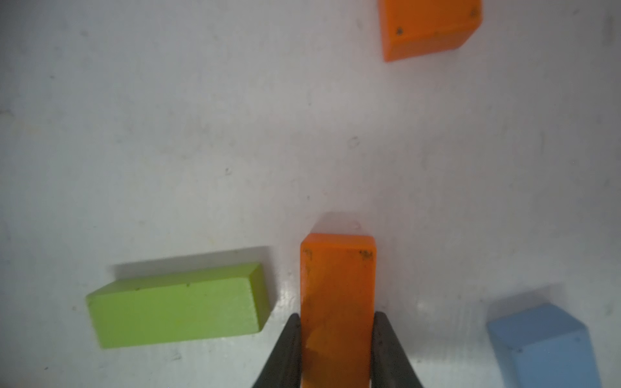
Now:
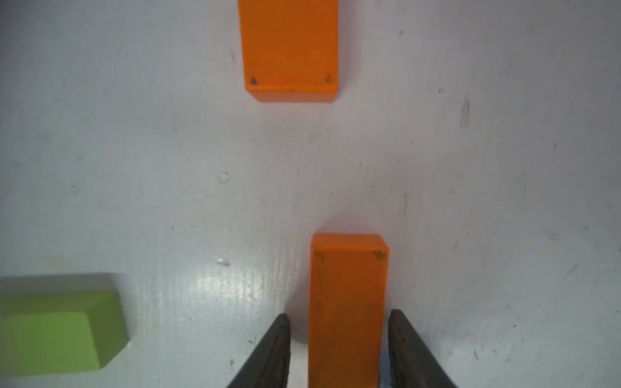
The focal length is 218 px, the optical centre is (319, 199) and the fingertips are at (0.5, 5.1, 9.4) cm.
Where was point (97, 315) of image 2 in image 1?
[254, 281]
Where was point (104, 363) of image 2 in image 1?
[261, 326]
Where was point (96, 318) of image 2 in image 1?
[254, 284]
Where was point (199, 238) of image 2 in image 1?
[331, 204]
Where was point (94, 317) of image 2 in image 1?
[252, 283]
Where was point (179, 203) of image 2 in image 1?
[313, 173]
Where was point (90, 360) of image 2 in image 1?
[252, 322]
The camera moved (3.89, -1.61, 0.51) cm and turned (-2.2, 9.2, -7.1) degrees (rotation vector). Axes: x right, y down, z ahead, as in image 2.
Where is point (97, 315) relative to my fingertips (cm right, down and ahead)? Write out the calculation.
Match in image 1: (254, 281)
Lens distortion: small
Corrected for the turn = (254, 281) rotated by (2.2, -9.2, 7.1) degrees = (205, 265)
Parallax in x = 205 - 97 = 108 px
Pixels from centre = 205 - 319 = -114 px
Depth = (focal length * move right - pixels from centre * move ahead) / parallax = (218 * 3.89 - (-114) * 0.51) / 108 = (848.02 - (-58.14)) / 108 = 906.16 / 108 = 8.4 cm
Right of the camera ~ -8.6 cm
Down from the camera ~ 4.2 cm
From the fingertips = (right, down, depth) - fingertips = (-8.6, 4.2, 8.4) - (0.5, 5.1, 9.4) = (-9.1, -0.9, -1.0) cm
Between the fingers? no
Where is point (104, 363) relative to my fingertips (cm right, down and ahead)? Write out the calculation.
Match in image 1: (261, 326)
Lens distortion: small
Corrected for the turn = (261, 326) rotated by (2.2, -9.2, 7.1) degrees = (207, 312)
Parallax in x = 207 - 104 = 103 px
Pixels from centre = 207 - 319 = -112 px
Depth = (focal length * move right - pixels from centre * move ahead) / parallax = (218 * 3.89 - (-112) * 0.51) / 103 = (848.02 - (-57.12)) / 103 = 905.14 / 103 = 8.8 cm
Right of the camera ~ -8.8 cm
Down from the camera ~ 6.2 cm
From the fingertips = (right, down, depth) - fingertips = (-8.8, 6.2, 8.8) - (0.5, 5.1, 9.4) = (-9.3, 1.1, -0.6) cm
Between the fingers? no
